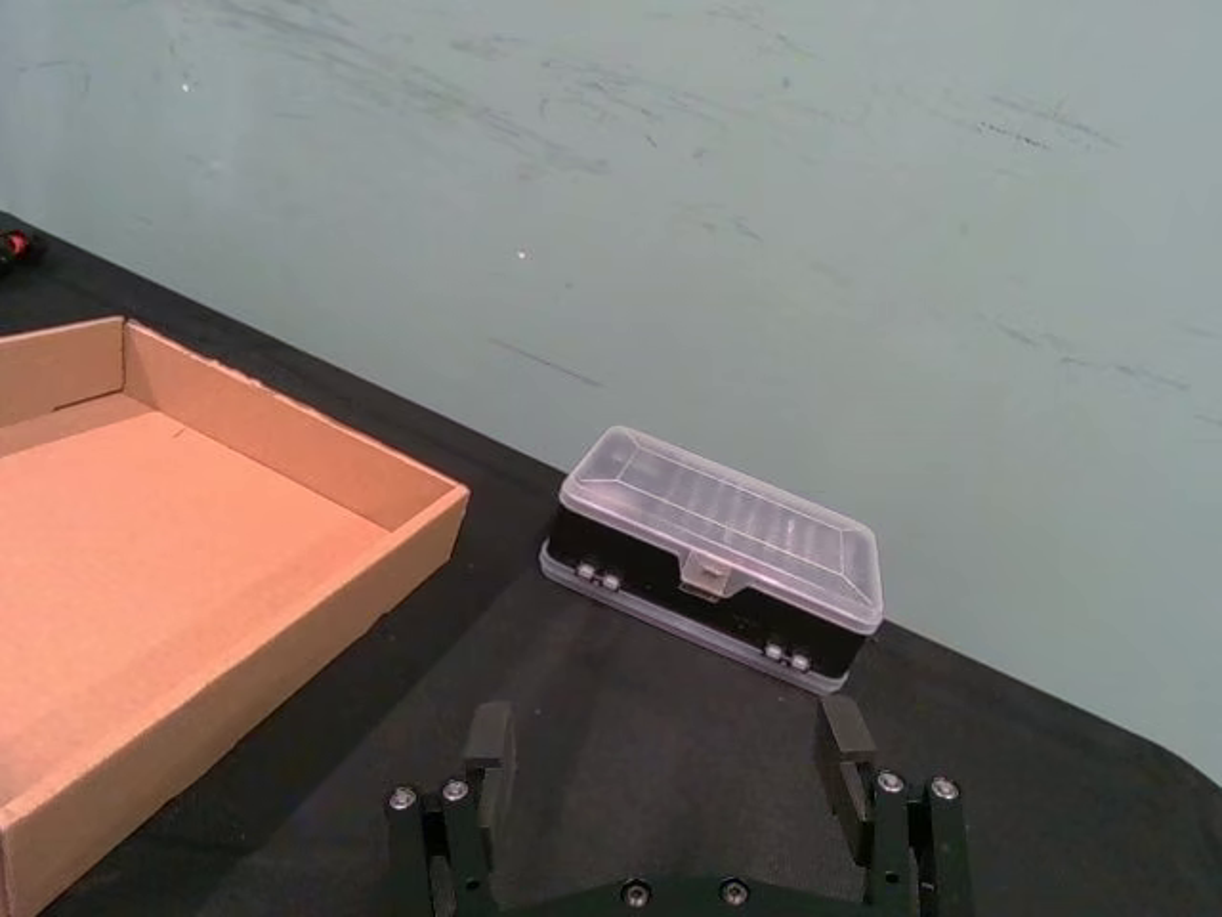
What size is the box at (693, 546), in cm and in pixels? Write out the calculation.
Physical span ≈ 15.1 cm
Edge pixels: (562, 491), (878, 625)
Span in pixels = √((878 − 562)² + (625 − 491)²) = 343 px
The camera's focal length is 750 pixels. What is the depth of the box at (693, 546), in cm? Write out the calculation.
Depth = focal length × physical span ÷ span in pixels = 750 × 15.1 ÷ 343 = 33.0 cm
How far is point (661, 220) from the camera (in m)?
0.65
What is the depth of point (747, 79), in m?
0.59
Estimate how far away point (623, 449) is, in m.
0.39
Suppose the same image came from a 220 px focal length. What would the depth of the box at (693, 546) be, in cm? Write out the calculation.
Depth = focal length × physical span ÷ span in pixels = 220 × 15.1 ÷ 343 = 9.7 cm
